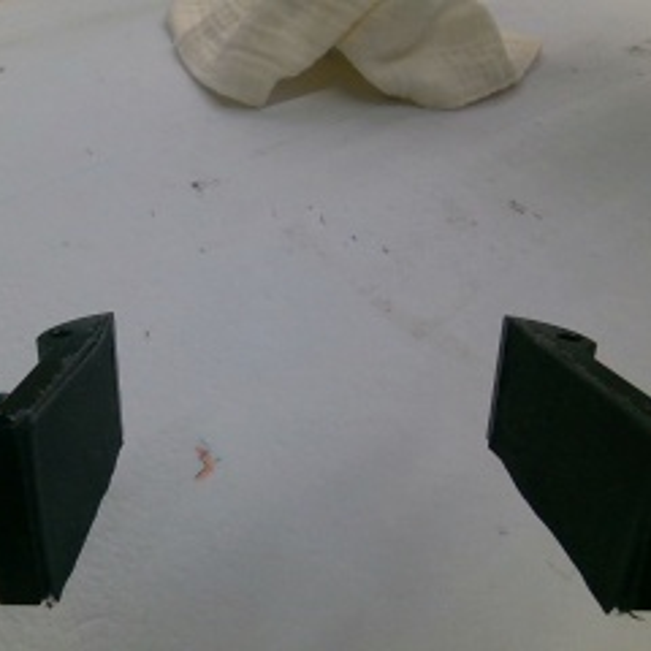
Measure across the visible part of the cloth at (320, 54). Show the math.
Actual span ~ 22.7 cm
Edges: (180, 54), (535, 54)
Span in the image = 535 - 180 = 355 px
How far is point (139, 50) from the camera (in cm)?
35.8
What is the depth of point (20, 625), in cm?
14.6
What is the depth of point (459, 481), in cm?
17.9
